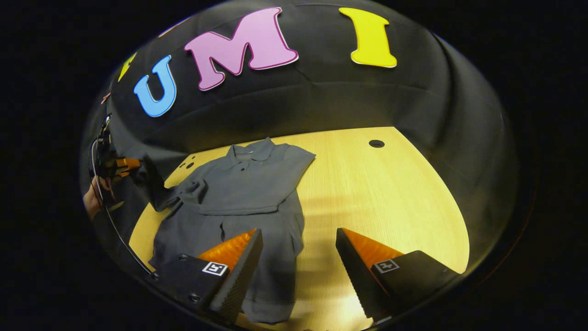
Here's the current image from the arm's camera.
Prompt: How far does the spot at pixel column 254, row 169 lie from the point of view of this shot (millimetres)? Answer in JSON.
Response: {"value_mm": 456}

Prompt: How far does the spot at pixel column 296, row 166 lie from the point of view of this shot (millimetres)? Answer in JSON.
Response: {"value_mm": 404}

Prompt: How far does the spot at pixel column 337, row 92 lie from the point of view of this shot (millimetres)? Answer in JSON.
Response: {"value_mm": 412}

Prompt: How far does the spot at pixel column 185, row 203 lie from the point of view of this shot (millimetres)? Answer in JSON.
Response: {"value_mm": 352}

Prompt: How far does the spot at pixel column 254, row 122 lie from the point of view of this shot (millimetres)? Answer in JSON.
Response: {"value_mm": 546}

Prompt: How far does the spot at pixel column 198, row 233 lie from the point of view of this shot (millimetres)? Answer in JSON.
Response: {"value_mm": 269}

